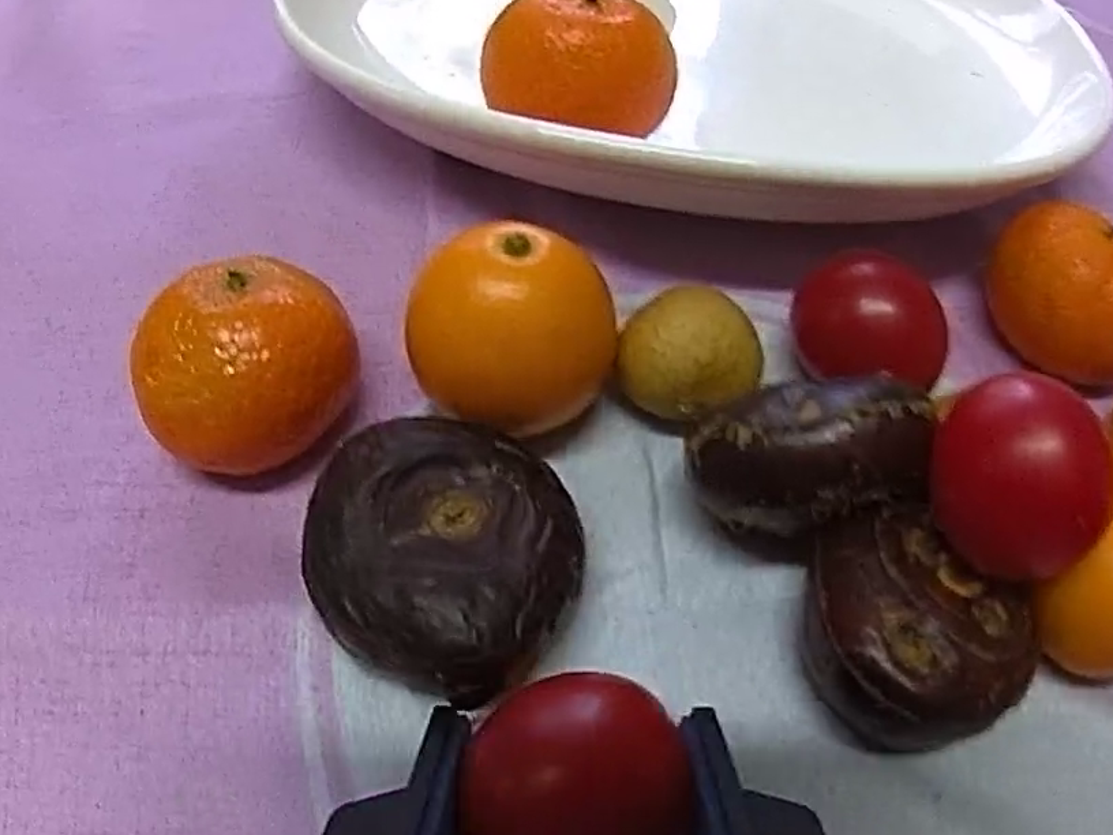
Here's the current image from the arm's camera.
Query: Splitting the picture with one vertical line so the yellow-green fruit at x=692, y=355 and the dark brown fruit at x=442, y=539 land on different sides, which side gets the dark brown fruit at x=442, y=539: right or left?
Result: left
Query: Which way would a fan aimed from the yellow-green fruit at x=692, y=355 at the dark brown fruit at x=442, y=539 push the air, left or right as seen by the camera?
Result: left
